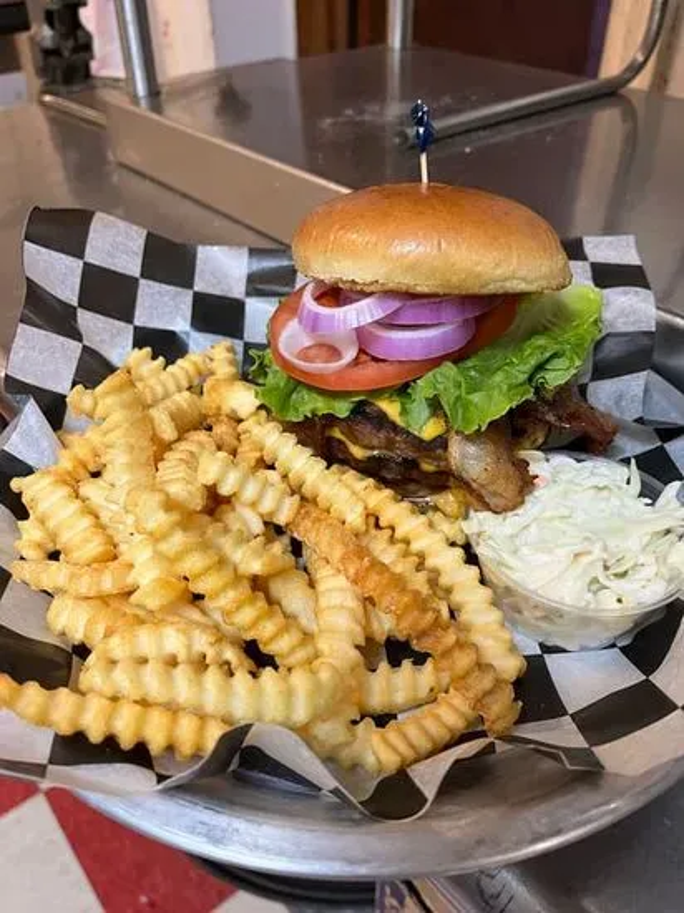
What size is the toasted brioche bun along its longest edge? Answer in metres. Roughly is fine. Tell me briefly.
around 0.10 meters
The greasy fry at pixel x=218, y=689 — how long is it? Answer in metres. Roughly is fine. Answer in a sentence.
I'd say 0.08 meters.
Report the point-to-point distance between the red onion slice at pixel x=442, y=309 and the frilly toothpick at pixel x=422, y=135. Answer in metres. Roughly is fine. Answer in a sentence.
I get 0.07 meters.
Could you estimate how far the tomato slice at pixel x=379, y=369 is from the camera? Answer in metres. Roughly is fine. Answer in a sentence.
Its depth is about 0.53 meters.
